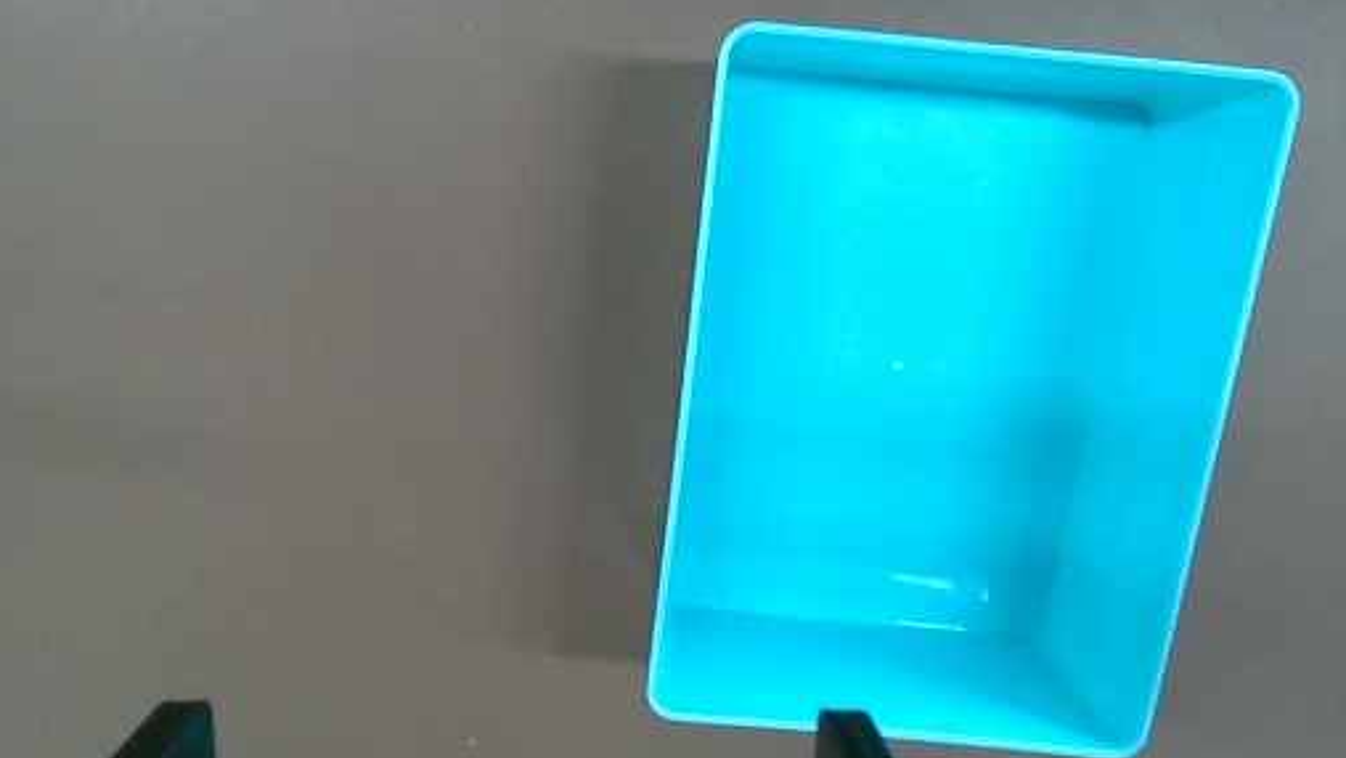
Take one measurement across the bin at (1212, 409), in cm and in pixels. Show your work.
Actual size ~ 25.6 cm
Edges: (685, 364), (1224, 424)
Apparent size = sqrt((1224 - 685)**2 + (424 - 364)**2) = 542 px
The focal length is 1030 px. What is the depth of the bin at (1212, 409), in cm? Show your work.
Distance from the camera = focal length * actual size / apparent size = 1030 * 25.6 / 542 = 48.6 cm
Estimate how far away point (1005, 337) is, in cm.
55.3
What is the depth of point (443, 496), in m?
0.578
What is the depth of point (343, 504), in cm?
58.1
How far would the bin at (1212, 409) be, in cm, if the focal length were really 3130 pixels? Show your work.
Distance from the camera = focal length * actual size / apparent size = 3130 * 25.6 / 542 = 147.8 cm
